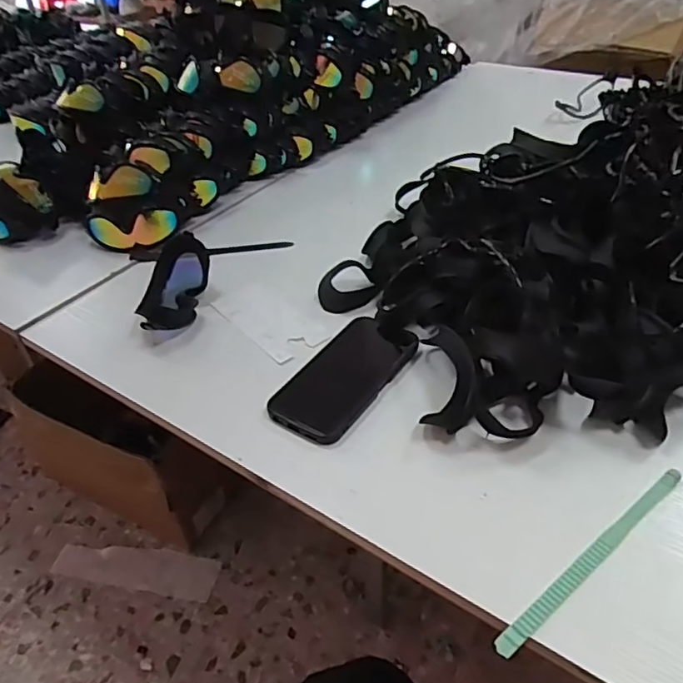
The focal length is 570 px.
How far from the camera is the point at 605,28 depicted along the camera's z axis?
5.785ft

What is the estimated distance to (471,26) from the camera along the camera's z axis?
221.8 centimetres

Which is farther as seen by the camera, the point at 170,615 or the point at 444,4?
the point at 444,4

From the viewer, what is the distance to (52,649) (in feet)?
3.58

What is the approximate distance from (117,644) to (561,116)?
1.31 m

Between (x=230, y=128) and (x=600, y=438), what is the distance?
678mm

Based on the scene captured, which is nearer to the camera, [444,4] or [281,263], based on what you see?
[281,263]

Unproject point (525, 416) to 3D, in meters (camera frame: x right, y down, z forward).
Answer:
(0.162, 0.067, 0.509)

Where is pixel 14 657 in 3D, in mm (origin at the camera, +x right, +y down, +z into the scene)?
(-640, 619, 1082)

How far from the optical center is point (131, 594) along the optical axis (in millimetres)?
1175

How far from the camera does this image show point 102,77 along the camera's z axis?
875mm

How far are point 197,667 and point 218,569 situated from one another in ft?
0.65

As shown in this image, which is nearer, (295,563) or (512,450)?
(512,450)

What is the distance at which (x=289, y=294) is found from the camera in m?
0.68

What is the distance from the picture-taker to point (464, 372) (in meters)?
0.49

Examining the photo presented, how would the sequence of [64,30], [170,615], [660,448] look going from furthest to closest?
[64,30]
[170,615]
[660,448]

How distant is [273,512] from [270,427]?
0.84 metres

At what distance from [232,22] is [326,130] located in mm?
215

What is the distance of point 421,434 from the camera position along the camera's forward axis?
0.50 meters

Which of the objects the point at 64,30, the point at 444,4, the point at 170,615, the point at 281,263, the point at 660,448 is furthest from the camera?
the point at 444,4

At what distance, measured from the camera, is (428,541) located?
1.423ft

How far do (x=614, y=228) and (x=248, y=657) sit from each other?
97.5cm

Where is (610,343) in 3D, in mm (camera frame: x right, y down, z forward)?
(236, 3, 514)
